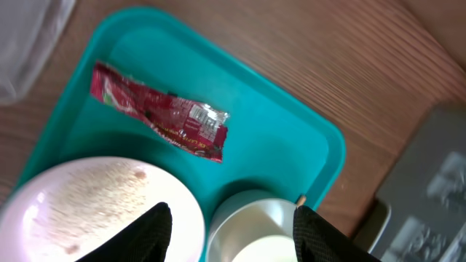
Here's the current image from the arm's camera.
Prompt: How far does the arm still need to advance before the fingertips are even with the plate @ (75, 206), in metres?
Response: Looks like 0.101 metres.

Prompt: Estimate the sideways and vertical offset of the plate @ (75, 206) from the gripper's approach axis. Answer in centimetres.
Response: Go 15.4 centimetres to the left and 9.2 centimetres down.

